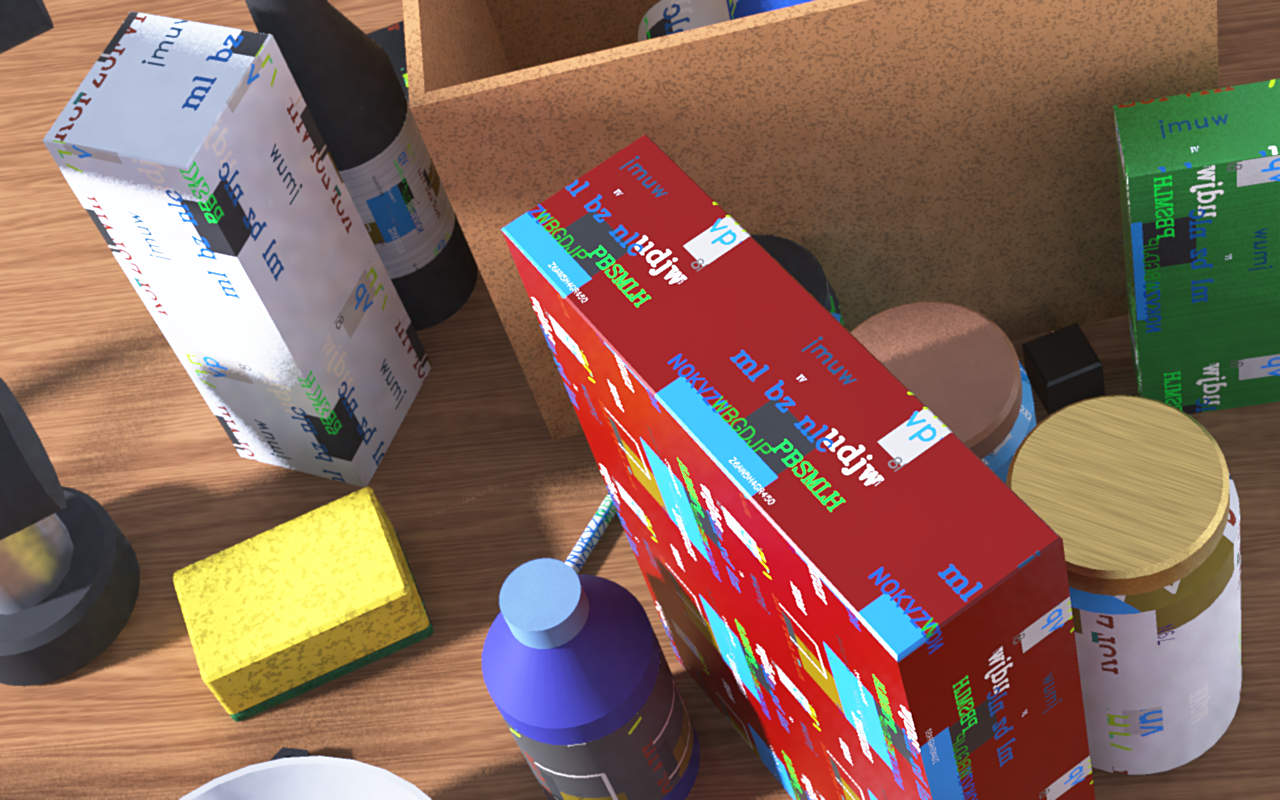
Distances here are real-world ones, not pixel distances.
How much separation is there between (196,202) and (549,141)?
137 mm

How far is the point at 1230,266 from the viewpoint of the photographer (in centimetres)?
88.3

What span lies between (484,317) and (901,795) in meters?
0.43

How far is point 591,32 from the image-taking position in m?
1.10

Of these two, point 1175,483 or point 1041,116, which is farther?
point 1041,116

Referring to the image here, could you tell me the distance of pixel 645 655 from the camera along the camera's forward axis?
0.84 metres

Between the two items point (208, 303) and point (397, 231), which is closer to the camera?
point (208, 303)

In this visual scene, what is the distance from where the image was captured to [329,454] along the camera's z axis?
101.7 centimetres

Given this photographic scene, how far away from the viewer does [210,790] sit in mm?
898

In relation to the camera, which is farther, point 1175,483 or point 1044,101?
point 1044,101

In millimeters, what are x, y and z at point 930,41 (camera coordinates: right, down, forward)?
(108, -133, 854)

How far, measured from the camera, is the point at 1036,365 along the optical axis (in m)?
0.96

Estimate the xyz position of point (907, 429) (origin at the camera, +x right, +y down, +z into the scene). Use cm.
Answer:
(7.5, 0.8, 64.5)

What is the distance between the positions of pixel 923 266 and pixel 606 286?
28.9 centimetres

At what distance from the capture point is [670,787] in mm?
893

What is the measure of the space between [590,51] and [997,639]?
21.43 inches

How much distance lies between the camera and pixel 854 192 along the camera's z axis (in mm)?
916
